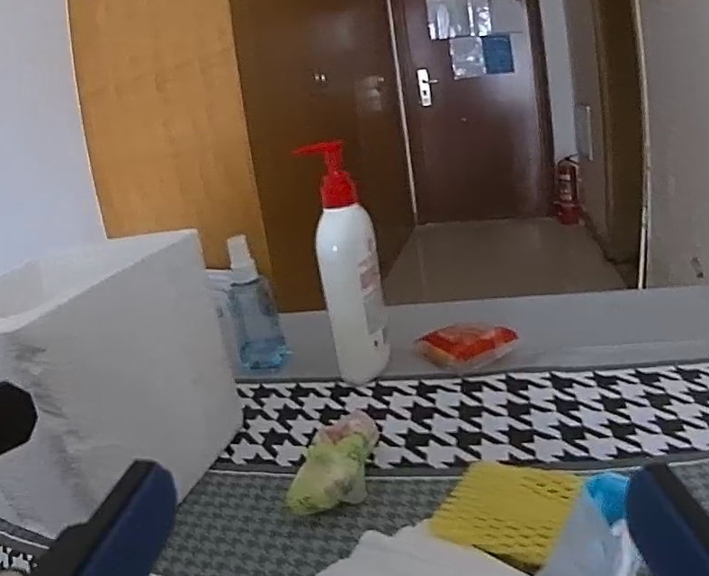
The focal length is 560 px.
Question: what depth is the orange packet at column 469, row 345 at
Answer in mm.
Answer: It's roughly 449mm from the lens.

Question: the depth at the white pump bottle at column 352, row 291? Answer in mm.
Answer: It's 438mm away.

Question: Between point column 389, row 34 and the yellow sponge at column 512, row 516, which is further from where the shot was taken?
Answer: That's point column 389, row 34.

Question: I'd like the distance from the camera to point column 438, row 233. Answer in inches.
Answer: Depth: 147.8in.

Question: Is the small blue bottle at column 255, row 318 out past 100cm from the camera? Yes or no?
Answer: no

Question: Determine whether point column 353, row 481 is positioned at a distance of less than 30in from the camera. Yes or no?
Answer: yes

